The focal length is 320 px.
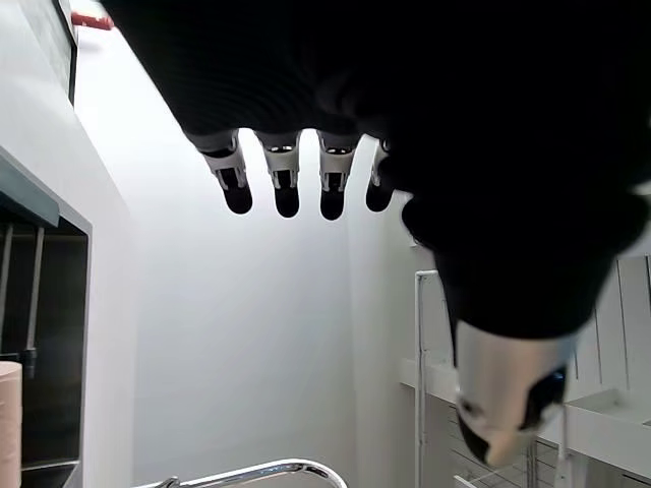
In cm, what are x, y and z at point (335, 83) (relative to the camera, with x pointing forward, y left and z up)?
(6.1, -0.1, 3.4)

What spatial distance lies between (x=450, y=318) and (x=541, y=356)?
0.02 metres

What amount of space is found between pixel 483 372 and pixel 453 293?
0.069 ft

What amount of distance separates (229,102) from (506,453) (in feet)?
0.37

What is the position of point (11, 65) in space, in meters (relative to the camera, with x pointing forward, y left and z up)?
(0.289, 0.297, 0.182)

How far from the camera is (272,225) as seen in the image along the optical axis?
2.04 meters

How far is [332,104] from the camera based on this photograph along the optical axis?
65 millimetres

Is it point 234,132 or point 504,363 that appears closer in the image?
point 504,363

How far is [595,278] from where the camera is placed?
61 millimetres

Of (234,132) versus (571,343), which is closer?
(571,343)

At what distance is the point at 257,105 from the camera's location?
0.08m

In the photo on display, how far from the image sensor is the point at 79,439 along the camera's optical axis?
1.612 ft

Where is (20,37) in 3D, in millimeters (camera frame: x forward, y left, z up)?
(312, 314, 227)

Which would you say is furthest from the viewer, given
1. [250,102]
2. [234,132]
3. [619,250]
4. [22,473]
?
[22,473]

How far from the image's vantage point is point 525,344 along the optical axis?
0.07m

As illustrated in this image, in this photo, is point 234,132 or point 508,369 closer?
point 508,369

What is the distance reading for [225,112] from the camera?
8.3 cm

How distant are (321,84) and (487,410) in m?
0.08

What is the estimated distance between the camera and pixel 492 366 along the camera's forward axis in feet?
0.24

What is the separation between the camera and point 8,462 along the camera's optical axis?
0.898 ft

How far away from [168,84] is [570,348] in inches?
4.46

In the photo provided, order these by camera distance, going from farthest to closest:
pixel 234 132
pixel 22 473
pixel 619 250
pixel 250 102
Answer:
pixel 22 473
pixel 234 132
pixel 250 102
pixel 619 250
